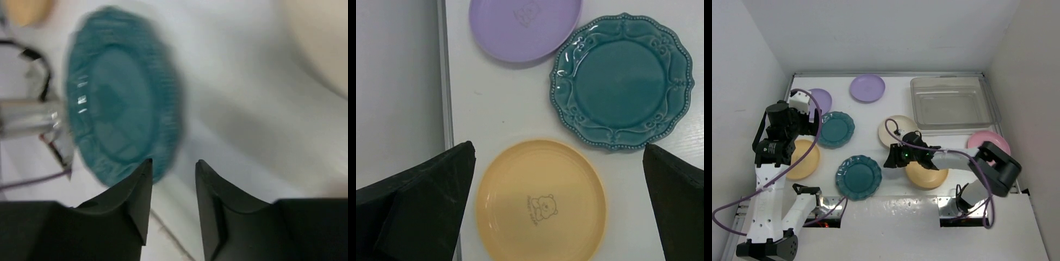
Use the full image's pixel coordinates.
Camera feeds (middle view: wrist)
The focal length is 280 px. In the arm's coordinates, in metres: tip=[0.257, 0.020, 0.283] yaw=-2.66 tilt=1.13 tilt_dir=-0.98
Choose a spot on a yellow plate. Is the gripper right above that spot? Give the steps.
Yellow plate: pixel (540, 209)
Where the gripper would land: (610, 172)
Error right in the picture: about -0.105 m
Error up in the picture: about -0.052 m
Picture right, in the arm's axes = (cos(yaw), sin(yaw)) = (cos(-2.66), sin(-2.66)) = (-0.886, -0.463)
Picture up, in the arm's axes = (-sin(yaw), cos(yaw)) = (0.463, -0.886)
Move = error right * picture right + error up * picture up = -0.105 * (-0.886, -0.463) + (-0.052) * (0.463, -0.886) = (0.069, 0.095) m
New position = tip + move = (0.257, 0.020) + (0.069, 0.095) = (0.326, 0.115) m
Distance to move = sqrt(0.069^2 + 0.095^2) = 0.117 m
Lined up (within 0.02 m)? 0.117 >= 0.02, so no
